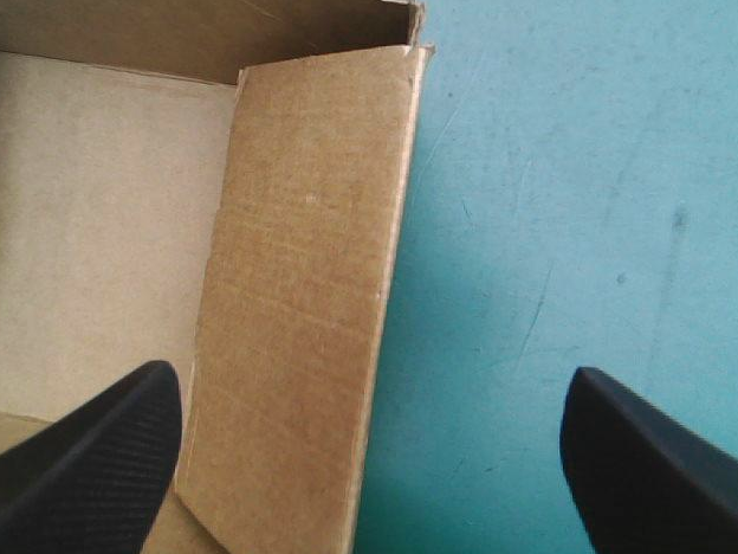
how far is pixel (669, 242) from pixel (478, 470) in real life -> About 13.6 cm
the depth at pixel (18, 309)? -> About 28.9 cm
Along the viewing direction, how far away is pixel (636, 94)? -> About 26.5 cm
